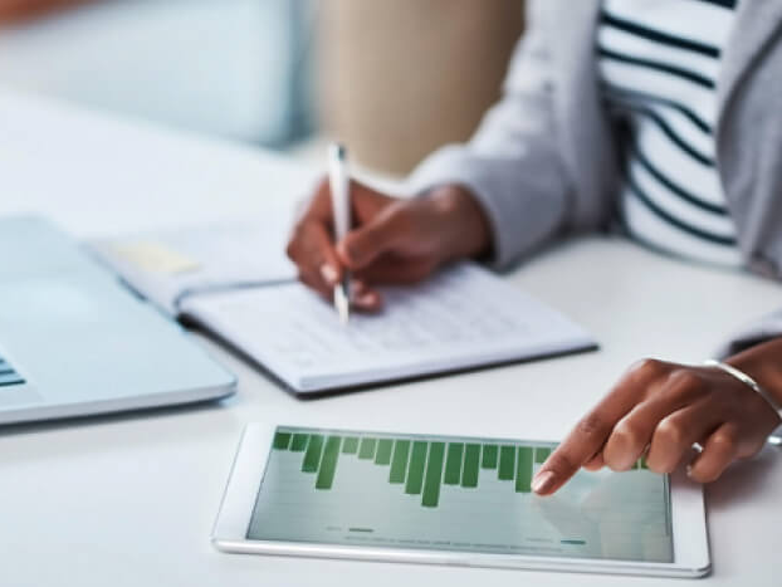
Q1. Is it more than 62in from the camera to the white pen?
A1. No.

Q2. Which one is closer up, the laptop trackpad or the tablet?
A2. The tablet.

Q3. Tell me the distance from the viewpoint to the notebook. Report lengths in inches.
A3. 43.5in.

